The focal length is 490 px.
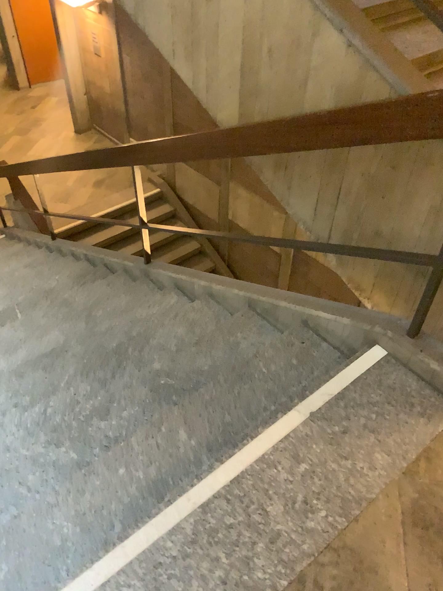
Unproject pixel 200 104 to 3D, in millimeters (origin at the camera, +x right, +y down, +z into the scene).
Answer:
(-93, -868, 2291)

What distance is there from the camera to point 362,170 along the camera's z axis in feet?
5.71

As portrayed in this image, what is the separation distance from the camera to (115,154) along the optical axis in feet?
8.92

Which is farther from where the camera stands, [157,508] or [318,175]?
[318,175]

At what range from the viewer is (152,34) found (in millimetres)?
2381

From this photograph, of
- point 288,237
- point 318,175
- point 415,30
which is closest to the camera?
point 318,175

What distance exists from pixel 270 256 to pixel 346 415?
3.38 ft

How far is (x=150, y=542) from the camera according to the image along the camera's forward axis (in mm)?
1272

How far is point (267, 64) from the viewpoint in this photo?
1851 mm

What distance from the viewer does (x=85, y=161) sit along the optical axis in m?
2.95

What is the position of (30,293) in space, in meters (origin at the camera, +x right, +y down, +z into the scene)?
(-1.41, 0.03, 3.62)

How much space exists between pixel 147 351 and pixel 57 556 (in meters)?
1.06

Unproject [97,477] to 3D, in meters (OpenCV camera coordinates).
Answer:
(-0.40, 0.61, 1.58)

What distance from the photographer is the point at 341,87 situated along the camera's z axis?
5.41 ft

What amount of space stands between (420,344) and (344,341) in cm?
30

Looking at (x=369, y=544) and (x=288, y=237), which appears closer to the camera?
(x=369, y=544)

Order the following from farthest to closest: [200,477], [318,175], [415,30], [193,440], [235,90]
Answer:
[415,30] → [235,90] → [318,175] → [193,440] → [200,477]

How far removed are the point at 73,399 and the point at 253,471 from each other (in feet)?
3.28

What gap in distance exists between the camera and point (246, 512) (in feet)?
4.35

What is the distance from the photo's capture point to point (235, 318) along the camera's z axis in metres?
2.39

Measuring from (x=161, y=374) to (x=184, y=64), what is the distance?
1405 mm

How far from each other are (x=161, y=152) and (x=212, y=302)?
2.66 ft

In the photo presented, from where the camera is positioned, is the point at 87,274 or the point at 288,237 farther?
the point at 87,274
